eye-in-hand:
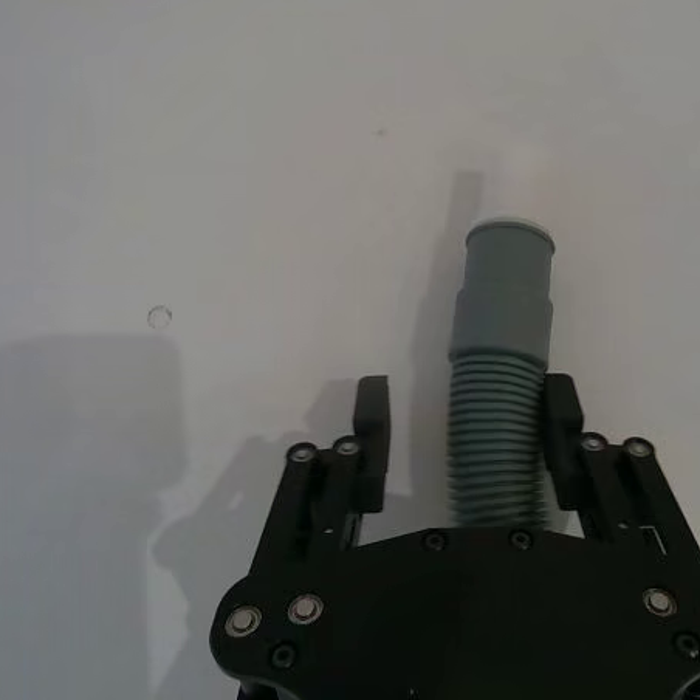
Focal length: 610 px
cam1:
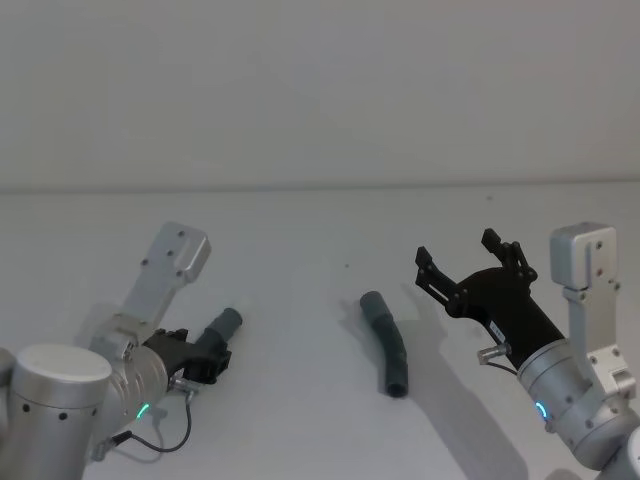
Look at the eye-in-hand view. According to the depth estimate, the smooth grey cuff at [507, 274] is 16.6 cm from the camera.
